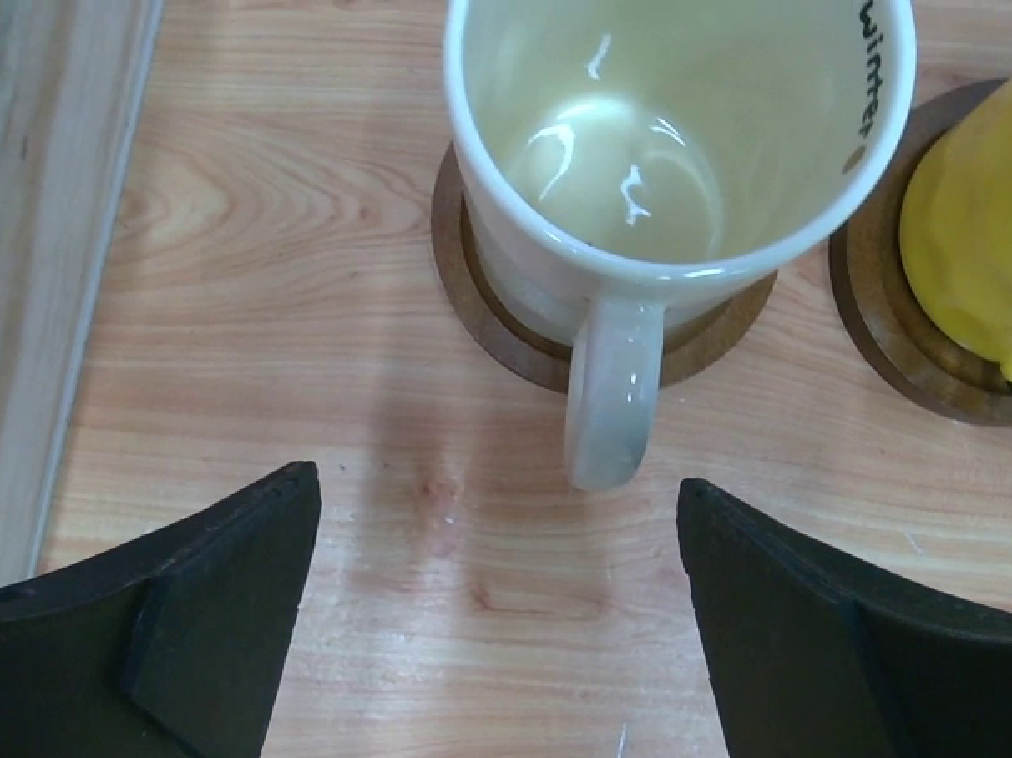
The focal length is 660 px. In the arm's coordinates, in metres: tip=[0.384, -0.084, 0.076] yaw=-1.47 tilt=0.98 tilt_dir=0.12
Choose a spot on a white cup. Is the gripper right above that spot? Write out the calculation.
White cup: at (658, 151)
Where the gripper would land: (501, 485)
Gap right in the picture: about 0.047 m
Gap up in the picture: about 0.105 m
Picture right, in the arm's axes = (cos(yaw), sin(yaw)) = (cos(-1.47), sin(-1.47)) = (0.101, -0.995)
Picture up, in the arm's axes = (-sin(yaw), cos(yaw)) = (0.995, 0.101)
Move = gap right * picture right + gap up * picture up = 0.047 * (0.101, -0.995) + 0.105 * (0.995, 0.101) = (0.109, -0.036) m
Target = tip + move = (0.384, -0.084) + (0.109, -0.036) = (0.493, -0.120) m
Length of the move = sqrt(0.109^2 + (-0.036)^2) = 0.115 m
Lined up (within 0.02 m)? 0.115 >= 0.02, so no
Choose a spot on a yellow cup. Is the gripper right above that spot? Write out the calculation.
Yellow cup: at (962, 216)
Where the gripper would land: (501, 485)
Gap right in the picture: about 0.118 m
Gap up in the picture: about 0.073 m
Picture right, in the arm's axes = (cos(yaw), sin(yaw)) = (cos(-1.47), sin(-1.47)) = (0.101, -0.995)
Picture up, in the arm's axes = (-sin(yaw), cos(yaw)) = (0.995, 0.101)
Move = gap right * picture right + gap up * picture up = 0.118 * (0.101, -0.995) + 0.073 * (0.995, 0.101) = (0.085, -0.110) m
Target = tip + move = (0.384, -0.084) + (0.085, -0.110) = (0.469, -0.194) m
Length of the move = sqrt(0.085^2 + (-0.110)^2) = 0.139 m
Lined up (within 0.02 m)? 0.139 >= 0.02, so no
